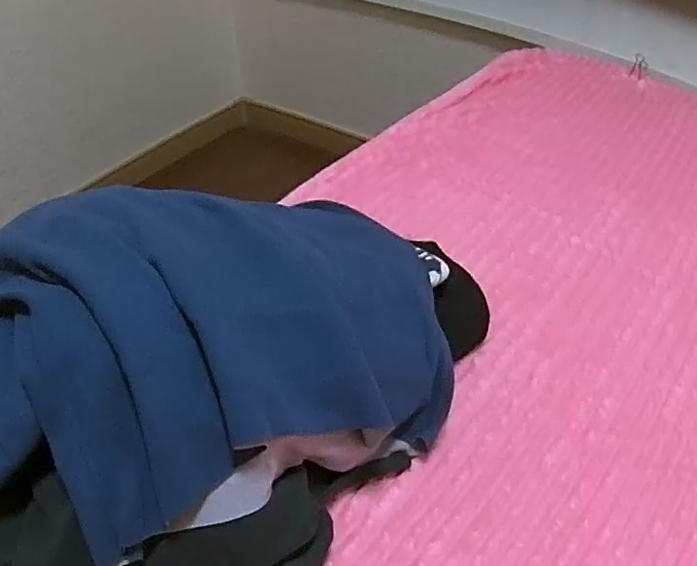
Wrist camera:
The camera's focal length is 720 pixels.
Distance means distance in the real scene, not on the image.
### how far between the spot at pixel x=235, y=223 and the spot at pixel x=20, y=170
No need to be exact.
134cm or so.

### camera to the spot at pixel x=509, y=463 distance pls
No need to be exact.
Roughly 58cm.

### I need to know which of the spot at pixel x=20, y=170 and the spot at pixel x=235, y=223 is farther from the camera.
The spot at pixel x=20, y=170 is farther.

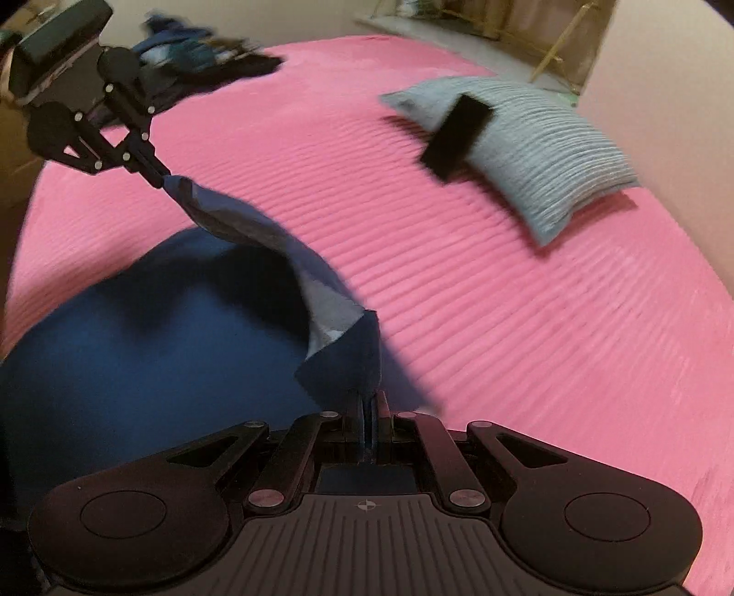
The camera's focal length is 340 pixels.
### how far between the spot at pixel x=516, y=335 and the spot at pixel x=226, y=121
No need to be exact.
65cm or so.

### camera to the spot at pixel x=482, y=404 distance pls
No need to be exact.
Roughly 35cm.

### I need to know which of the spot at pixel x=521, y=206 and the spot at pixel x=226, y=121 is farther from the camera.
The spot at pixel x=226, y=121 is farther.

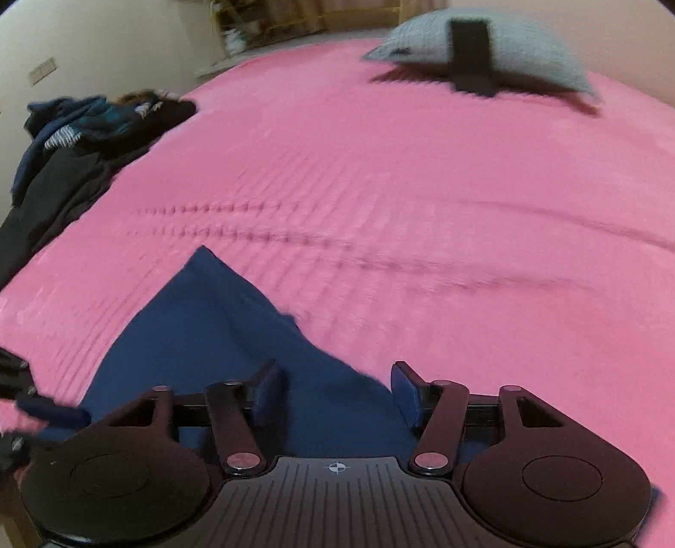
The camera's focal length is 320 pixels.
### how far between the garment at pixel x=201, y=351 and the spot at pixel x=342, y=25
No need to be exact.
182cm or so.

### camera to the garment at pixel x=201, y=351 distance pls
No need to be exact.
Roughly 16cm.

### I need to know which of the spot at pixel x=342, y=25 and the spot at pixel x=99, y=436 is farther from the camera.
The spot at pixel x=342, y=25 is farther.

